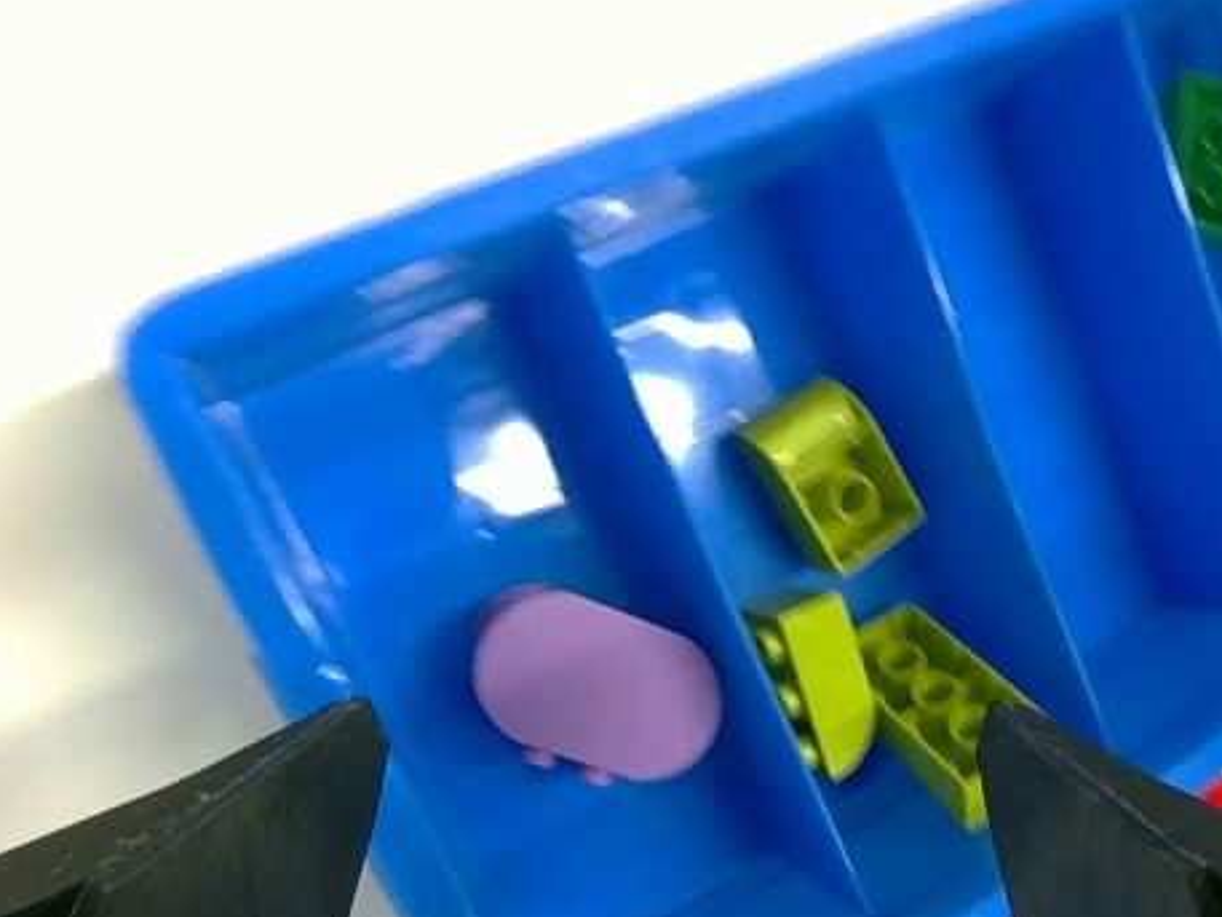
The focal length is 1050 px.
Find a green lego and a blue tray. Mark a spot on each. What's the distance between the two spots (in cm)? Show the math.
Green lego: at (840, 493), depth ≈ 29.8 cm
Blue tray: at (1209, 471), depth ≈ 31.6 cm
Offset across the image ≈ 11.5 cm
Depth offset = 31.6 - 29.8 = 1.8 cm
Distance = sqrt(offset across the image^2 + depth offset^2) = sqrt(11.5^2 + 1.8^2) = 11.6 cm
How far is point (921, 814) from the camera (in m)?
0.29
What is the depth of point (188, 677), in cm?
25.7
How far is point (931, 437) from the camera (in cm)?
28.5
